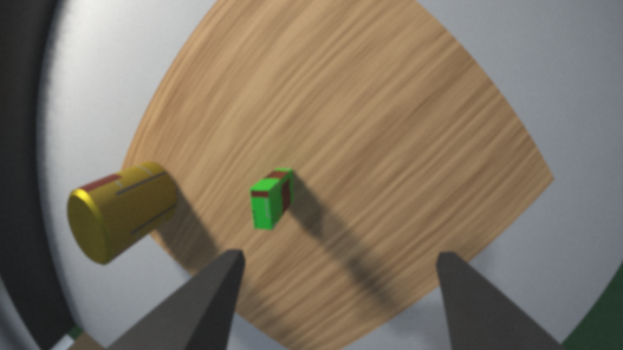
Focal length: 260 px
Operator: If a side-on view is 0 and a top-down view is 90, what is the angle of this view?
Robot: 72°
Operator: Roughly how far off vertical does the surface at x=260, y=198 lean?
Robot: 90°
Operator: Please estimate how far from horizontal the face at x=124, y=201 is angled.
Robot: 90°
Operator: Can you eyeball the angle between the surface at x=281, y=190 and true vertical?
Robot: 0°
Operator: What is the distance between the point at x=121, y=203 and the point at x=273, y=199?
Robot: 14 cm
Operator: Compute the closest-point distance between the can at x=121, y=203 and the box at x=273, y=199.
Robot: 12 cm
